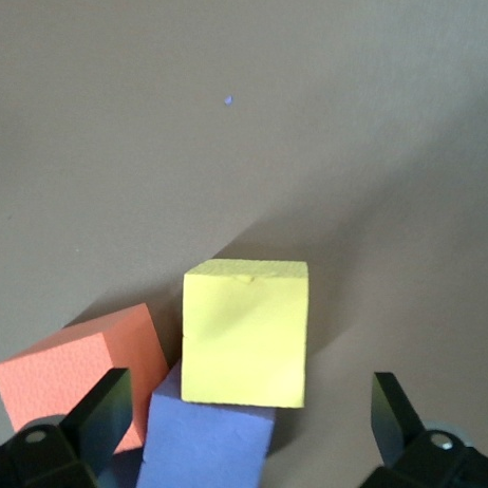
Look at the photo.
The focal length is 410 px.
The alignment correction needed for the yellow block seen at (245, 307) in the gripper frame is 0.005 meters to the left and 0.028 meters up.
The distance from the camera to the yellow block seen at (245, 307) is 0.190 meters.
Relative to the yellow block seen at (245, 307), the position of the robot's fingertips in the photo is lower.
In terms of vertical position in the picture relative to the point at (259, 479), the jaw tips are further up.
